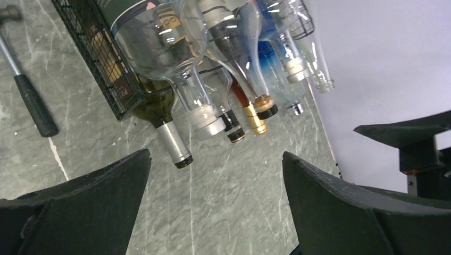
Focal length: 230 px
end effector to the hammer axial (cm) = 10.0
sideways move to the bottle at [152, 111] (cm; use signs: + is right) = -9.5
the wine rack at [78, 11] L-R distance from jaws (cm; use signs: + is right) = -18.4
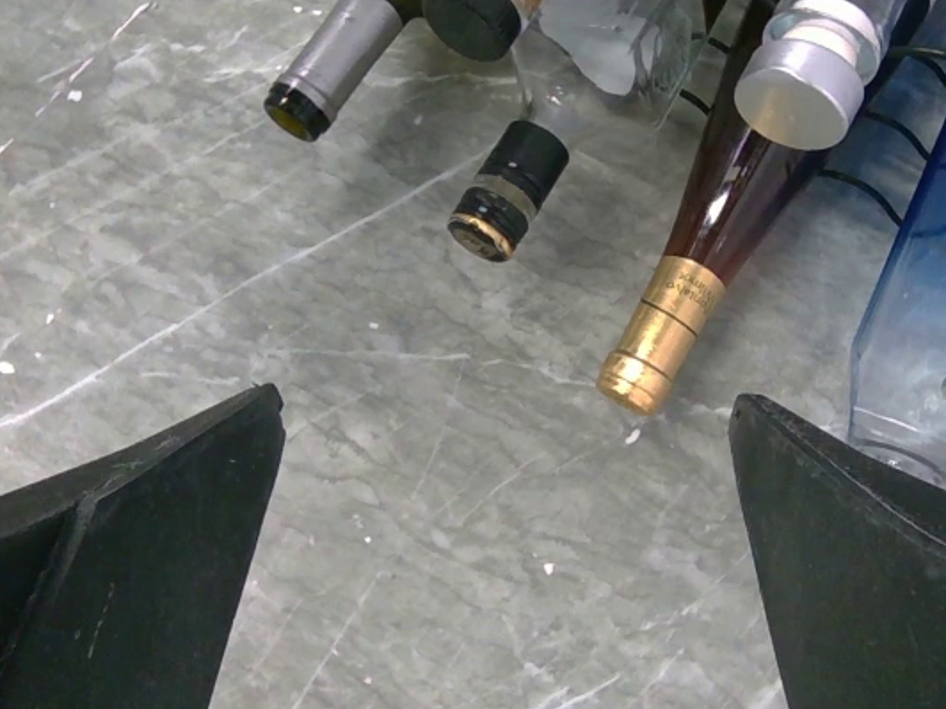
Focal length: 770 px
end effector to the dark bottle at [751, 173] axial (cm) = 17.1
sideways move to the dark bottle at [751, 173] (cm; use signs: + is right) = 9.7
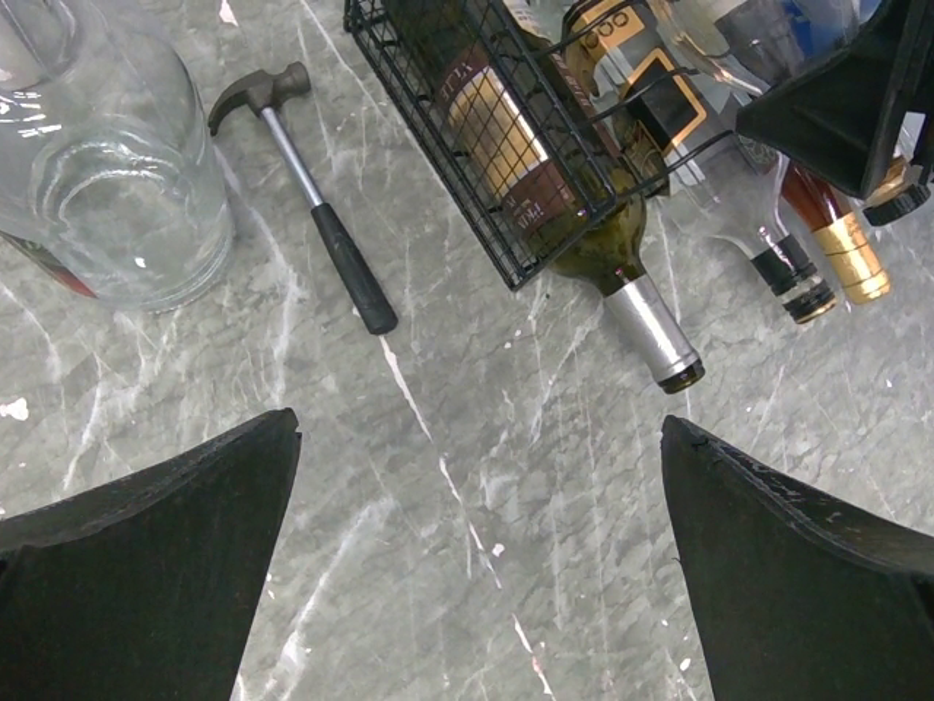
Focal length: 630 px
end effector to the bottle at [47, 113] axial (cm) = 10.4
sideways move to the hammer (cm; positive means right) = -13.7
